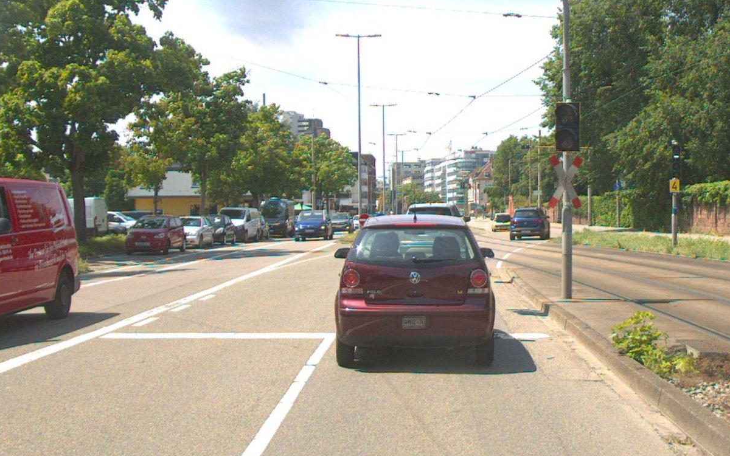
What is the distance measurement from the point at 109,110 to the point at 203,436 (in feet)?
102

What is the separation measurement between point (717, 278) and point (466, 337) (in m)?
12.3

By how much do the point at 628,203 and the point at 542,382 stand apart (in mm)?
60351

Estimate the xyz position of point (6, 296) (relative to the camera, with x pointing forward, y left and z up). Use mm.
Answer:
(12564, 4409, -804)

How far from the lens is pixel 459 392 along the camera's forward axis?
8387 mm

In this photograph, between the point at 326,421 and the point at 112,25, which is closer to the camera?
the point at 326,421

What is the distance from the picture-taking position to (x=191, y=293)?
19.3 m

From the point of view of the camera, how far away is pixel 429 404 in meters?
7.88

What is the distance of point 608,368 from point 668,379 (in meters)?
1.27

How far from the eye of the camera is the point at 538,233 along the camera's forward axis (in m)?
50.4

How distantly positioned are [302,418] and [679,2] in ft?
174

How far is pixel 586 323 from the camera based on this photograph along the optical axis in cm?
1213

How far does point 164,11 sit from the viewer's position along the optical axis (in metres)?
38.0

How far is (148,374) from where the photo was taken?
949cm

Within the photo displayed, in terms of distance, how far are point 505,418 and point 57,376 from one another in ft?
14.5

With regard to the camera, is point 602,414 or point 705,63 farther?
point 705,63

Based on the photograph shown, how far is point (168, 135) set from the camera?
4971cm

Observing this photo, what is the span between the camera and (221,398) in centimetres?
820

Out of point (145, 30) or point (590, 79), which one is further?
point (590, 79)

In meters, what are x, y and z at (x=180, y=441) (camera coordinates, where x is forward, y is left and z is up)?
(6.72, 1.23, -1.36)

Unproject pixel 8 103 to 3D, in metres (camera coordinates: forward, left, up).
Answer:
(32.80, 11.52, 3.88)

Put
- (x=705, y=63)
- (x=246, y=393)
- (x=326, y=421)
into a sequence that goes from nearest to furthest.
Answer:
(x=326, y=421) → (x=246, y=393) → (x=705, y=63)

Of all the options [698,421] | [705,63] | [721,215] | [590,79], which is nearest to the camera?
[698,421]
